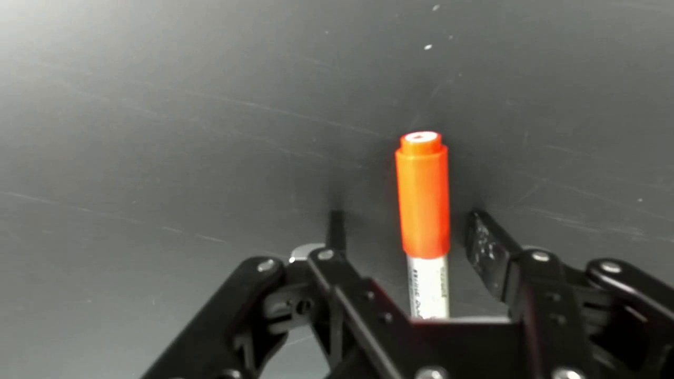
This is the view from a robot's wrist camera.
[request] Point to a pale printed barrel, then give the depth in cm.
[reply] (x=429, y=287), 16.4cm
